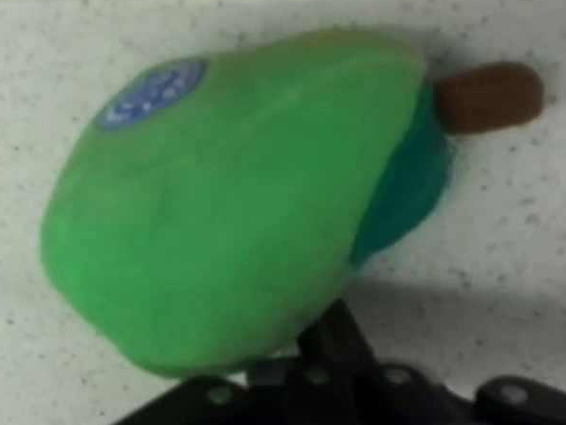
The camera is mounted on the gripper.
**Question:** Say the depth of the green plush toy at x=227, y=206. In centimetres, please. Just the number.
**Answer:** 12.6

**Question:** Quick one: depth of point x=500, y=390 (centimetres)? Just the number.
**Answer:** 12.6

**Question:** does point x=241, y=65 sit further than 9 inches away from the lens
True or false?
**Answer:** False

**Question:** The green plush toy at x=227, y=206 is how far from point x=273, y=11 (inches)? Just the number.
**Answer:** 1.9

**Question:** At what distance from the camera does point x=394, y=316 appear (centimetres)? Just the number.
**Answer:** 18.3

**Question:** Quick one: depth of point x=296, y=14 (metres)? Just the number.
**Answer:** 0.151

